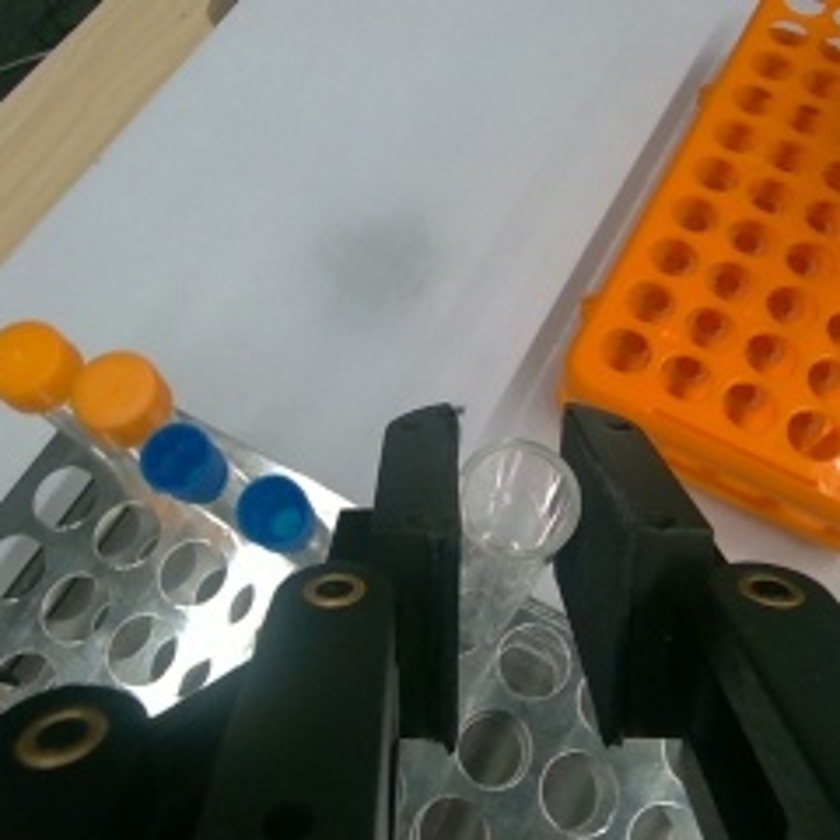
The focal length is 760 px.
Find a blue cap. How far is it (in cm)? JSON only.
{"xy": [183, 463], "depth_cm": 16.8}
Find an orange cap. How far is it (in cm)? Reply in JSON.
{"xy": [26, 358], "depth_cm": 18.0}
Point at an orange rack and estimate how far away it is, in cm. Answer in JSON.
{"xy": [785, 316], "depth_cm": 27.7}
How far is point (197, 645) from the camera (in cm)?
20.3
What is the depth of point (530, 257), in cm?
34.1
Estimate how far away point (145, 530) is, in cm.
21.8
